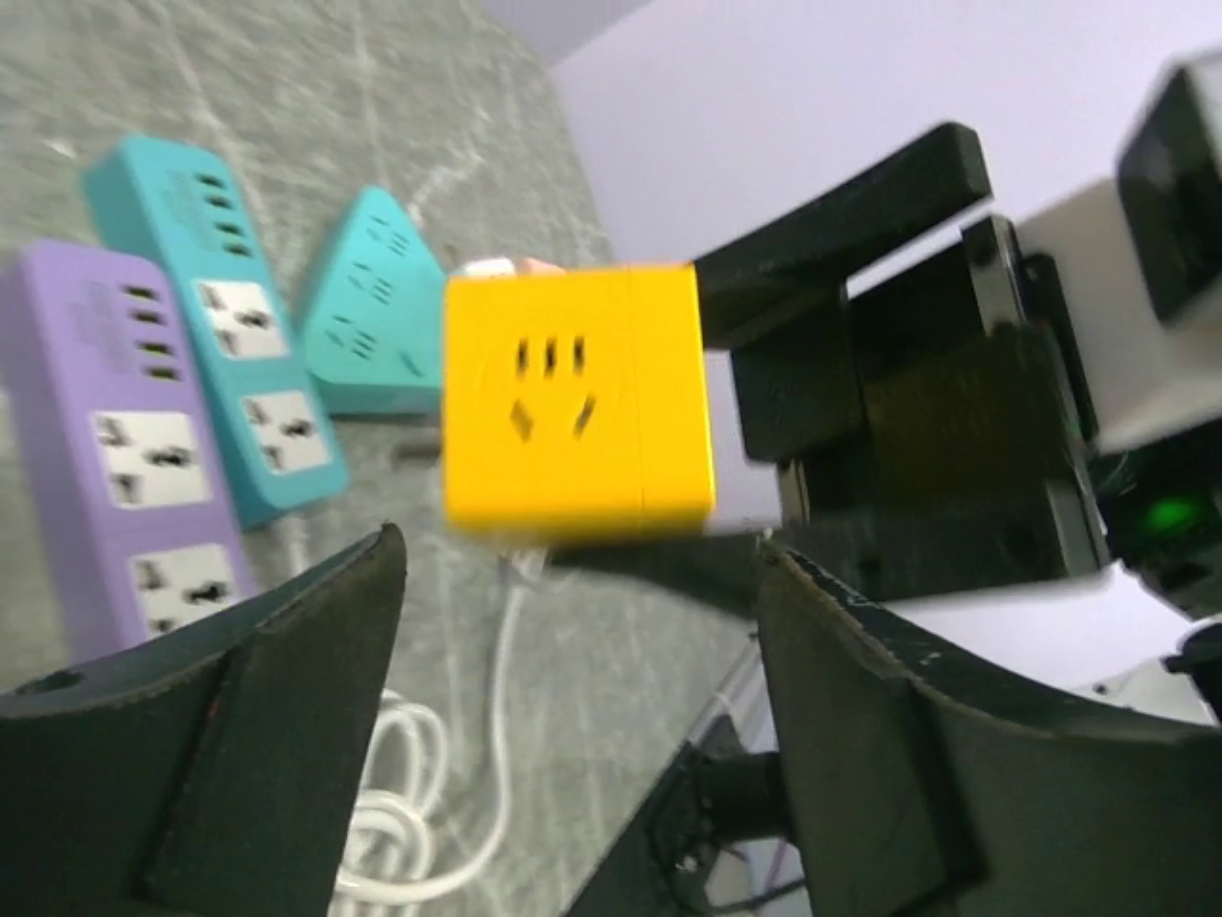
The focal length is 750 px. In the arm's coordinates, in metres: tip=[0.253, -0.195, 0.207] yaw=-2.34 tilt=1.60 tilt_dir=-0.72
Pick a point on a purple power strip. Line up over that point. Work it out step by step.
Purple power strip: pixel (142, 539)
Going straight down, the gripper lands at: (51, 745)
Error right in the picture ≈ -0.016 m (measured parallel to the ground, though from here the point appears right of the landing spot)
Error up in the picture ≈ 0.055 m
Picture right, in the arm's axes = (cos(yaw), sin(yaw)) = (cos(-2.34), sin(-2.34)) = (-0.696, -0.718)
Picture up, in the arm's axes = (-sin(yaw), cos(yaw)) = (0.718, -0.696)
Move = error right * picture right + error up * picture up = -0.016 * (-0.696, -0.718) + 0.055 * (0.718, -0.696) = (0.051, -0.027) m
Target = tip + move = (0.253, -0.195) + (0.051, -0.027) = (0.304, -0.222) m
Distance to move = sqrt(0.051^2 + (-0.027)^2) = 0.058 m
Already lined up (within 0.02 m)? 0.058 >= 0.02, so no
